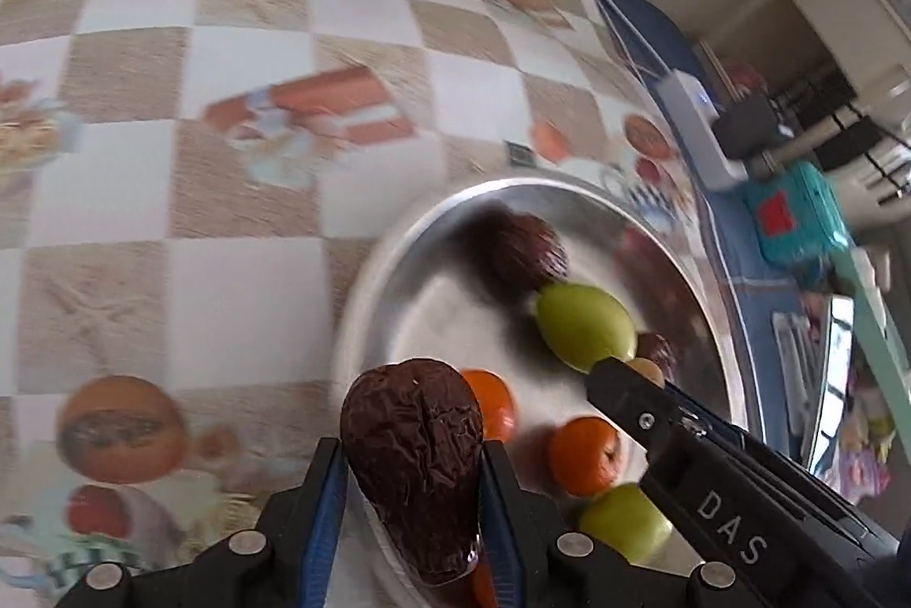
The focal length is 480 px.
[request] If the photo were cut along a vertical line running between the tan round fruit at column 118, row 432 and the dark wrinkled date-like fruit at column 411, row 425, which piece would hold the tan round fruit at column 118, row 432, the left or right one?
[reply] left
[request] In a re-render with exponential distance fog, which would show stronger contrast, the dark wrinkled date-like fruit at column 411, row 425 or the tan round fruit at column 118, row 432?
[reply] the dark wrinkled date-like fruit
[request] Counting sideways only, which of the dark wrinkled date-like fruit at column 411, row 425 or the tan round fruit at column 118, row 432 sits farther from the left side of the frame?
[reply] the dark wrinkled date-like fruit
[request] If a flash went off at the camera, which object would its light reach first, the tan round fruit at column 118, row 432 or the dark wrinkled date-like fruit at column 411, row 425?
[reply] the dark wrinkled date-like fruit
